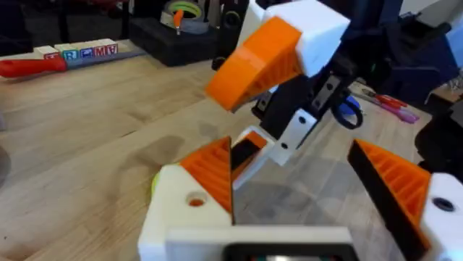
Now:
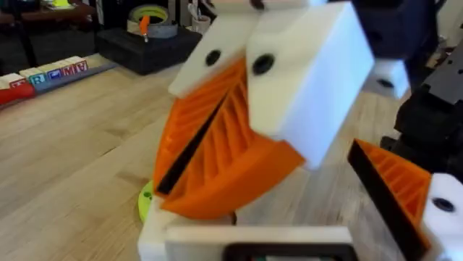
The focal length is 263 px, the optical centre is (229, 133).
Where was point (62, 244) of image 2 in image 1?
[76, 214]
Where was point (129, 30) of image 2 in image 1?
[162, 21]
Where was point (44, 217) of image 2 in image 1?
[62, 185]
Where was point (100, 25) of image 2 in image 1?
[129, 14]
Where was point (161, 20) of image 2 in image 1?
[194, 16]
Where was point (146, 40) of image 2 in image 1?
[178, 33]
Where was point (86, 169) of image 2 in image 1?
[106, 147]
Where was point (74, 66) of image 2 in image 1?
[106, 48]
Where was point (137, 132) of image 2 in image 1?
[158, 119]
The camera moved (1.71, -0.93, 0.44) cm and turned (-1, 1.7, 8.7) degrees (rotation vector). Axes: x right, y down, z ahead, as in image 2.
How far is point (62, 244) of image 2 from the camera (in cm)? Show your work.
Match in image 1: (76, 214)
Lens distortion: small
Without the rotation = (76, 214) rotated by (1, -1.7, -8.7) degrees = (80, 233)
Disparity in x = 80 - 62 = 18 px
Pixels from centre = 80 - 229 = -149 px
Depth = (focal length · move right - pixels from centre · move ahead) / disparity = (263 · 1.71 - (-149) · 0.44) / 18 = (449.73 - (-65.56)) / 18 = 515.29 / 18 = 28.6 cm
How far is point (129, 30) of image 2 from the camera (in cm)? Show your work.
Match in image 1: (162, 21)
Lens distortion: small
Without the rotation = (162, 21) rotated by (1, -1.7, -8.7) degrees = (136, 27)
Disparity in x = 136 - 129 = 7 px, too small to triangulate
Depth ≈ 66.0 cm
